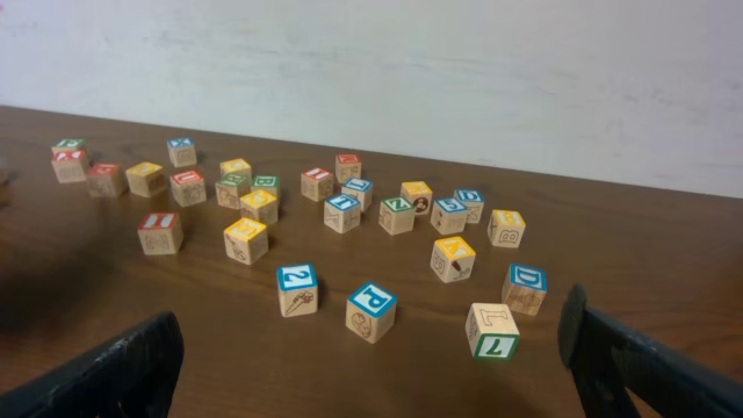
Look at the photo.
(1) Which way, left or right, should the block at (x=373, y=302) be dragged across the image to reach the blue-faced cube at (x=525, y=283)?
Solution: Right
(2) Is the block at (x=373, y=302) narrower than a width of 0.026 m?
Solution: No
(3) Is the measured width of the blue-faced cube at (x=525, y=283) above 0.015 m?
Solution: Yes
